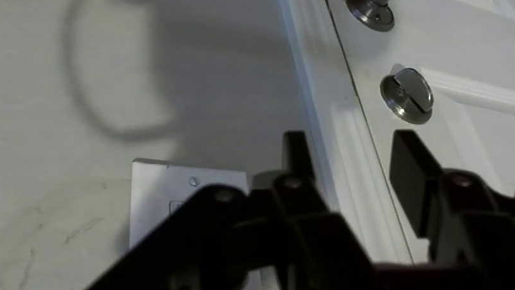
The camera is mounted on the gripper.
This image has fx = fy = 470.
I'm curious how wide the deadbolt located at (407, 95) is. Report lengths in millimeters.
46 mm

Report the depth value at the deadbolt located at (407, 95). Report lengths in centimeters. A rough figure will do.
48 cm

